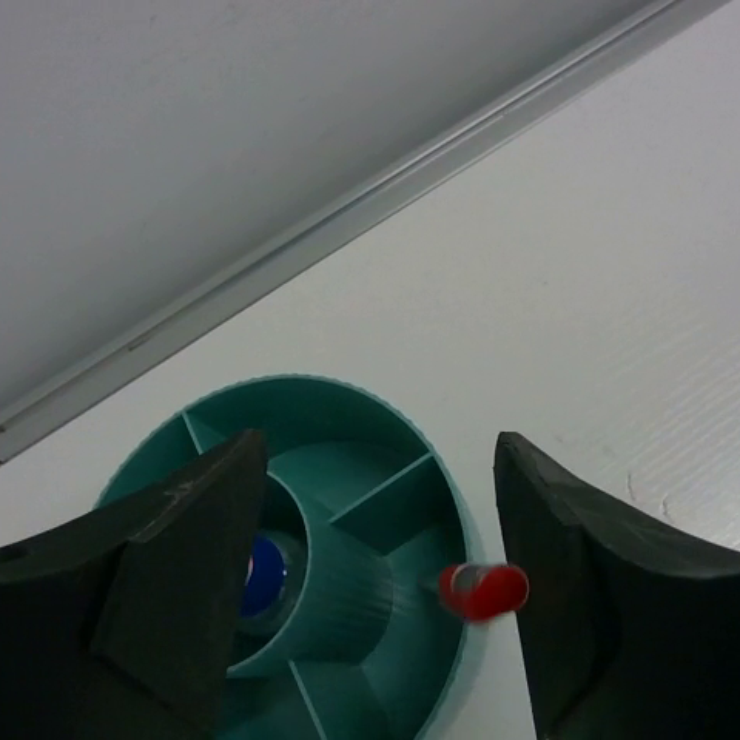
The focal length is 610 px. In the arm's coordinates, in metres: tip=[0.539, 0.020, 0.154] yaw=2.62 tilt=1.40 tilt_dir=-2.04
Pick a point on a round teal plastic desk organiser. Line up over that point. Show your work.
Round teal plastic desk organiser: pixel (359, 662)
Going straight down, the gripper lands at: (461, 550)
Error right in the image ≈ -0.041 m
Error up in the image ≈ -0.042 m
Image right, in the arm's axes = (cos(yaw), sin(yaw)) = (cos(2.62), sin(2.62)) = (-0.867, 0.498)
Image up, in the arm's axes = (-sin(yaw), cos(yaw)) = (-0.498, -0.867)
Move = error right × image right + error up × image up = -0.041 × (-0.867, 0.498) + (-0.042) × (-0.498, -0.867) = (0.056, 0.016) m
New position = tip + move = (0.539, 0.020) + (0.056, 0.016) = (0.595, 0.036) m
Distance to move = √(0.056² + 0.016²) = 0.058 m
Lined up to begin with (within 0.02 m)? 0.058 ≥ 0.02, so no
